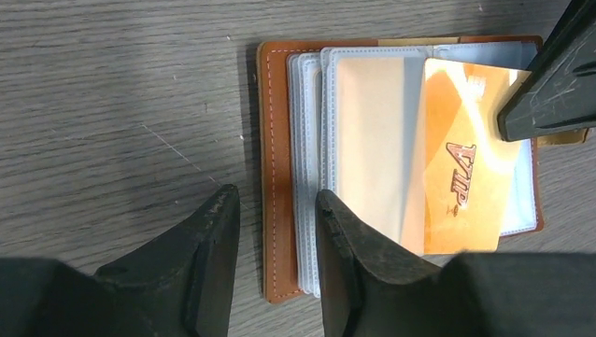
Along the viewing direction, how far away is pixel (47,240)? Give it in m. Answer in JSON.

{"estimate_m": 0.124}

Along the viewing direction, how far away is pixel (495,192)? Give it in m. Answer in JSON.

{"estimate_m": 0.189}

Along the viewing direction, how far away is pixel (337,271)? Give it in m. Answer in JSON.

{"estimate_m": 0.086}

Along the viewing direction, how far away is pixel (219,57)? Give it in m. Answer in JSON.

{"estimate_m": 0.139}

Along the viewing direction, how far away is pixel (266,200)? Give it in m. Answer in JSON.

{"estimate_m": 0.154}

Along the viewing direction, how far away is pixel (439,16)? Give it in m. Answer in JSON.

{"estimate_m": 0.183}

